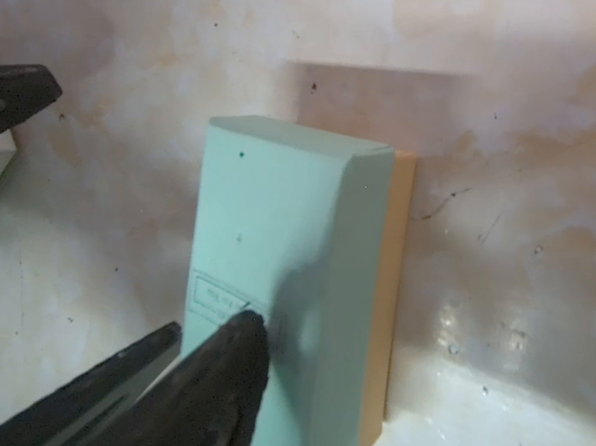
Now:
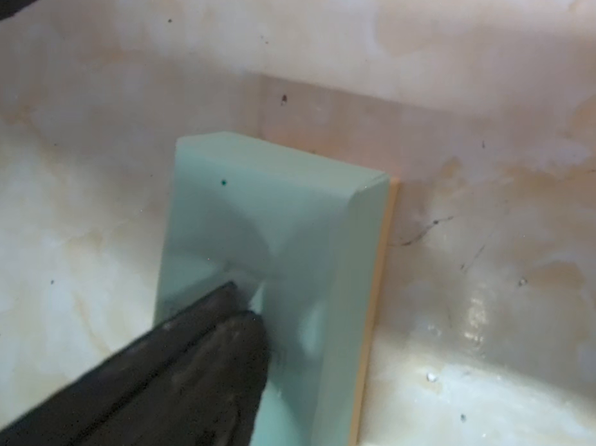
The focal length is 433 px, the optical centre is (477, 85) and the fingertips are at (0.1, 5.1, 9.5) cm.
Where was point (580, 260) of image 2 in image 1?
[594, 225]
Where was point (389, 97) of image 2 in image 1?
[406, 77]
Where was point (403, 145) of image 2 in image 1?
[421, 122]
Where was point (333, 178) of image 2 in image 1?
[336, 146]
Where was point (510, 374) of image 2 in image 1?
[529, 345]
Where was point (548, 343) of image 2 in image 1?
[565, 312]
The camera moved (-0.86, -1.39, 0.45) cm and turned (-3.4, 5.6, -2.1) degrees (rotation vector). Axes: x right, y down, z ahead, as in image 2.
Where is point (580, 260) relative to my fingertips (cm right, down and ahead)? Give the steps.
In image 1: (594, 225)
Lens distortion: small
With the camera's turn undone = (594, 225) rotated by (3.4, -5.6, 2.1) degrees = (544, 198)
Parallax in y = 198 - 260 = -62 px
Pixels from centre = 198 - 85 = 113 px
Depth = (focal length * move down - pixels from centre * move ahead) / parallax = (433 * (-1.39) - 113 * 0.45) / (-62) = (-601.87 - 50.85) / (-62) = -652.72 / (-62) = 10.5 cm
Right of the camera ~ 2.5 cm
Down from the camera ~ 4.0 cm
From the fingertips = (right, down, depth) - fingertips = (2.5, 4.0, 10.5) - (0.1, 5.1, 9.5) = (2.4, -1.1, 1.0) cm
Is that point where the fingertips would close? maybe
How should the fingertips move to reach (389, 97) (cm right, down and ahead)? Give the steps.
In image 1: (406, 77)
Lens distortion: small
With the camera's turn undone = (406, 77) rotated by (3.4, -5.6, 2.1) degrees = (362, 47)
Parallax in y = 47 - 97 = -50 px
Pixels from centre = 47 - 85 = -38 px
Depth = (focal length * move down - pixels from centre * move ahead) / parallax = (433 * (-1.39) - (-38) * 0.45) / (-50) = (-601.87 - (-17.1)) / (-50) = -584.77 / (-50) = 11.7 cm
Right of the camera = (x - centre x) * depth / focal length = (389 - 477) * 11.7 / 433 = -2.4 cm
Down from the camera = (y - centre y) * depth / focal length = (97 - 85) * 11.7 / 433 = 0.3 cm
From the fingertips = (right, down, depth) - fingertips = (-2.4, 0.3, 11.7) - (0.1, 5.1, 9.5) = (-2.5, -4.8, 2.2) cm
Is that point where the fingertips would close? no
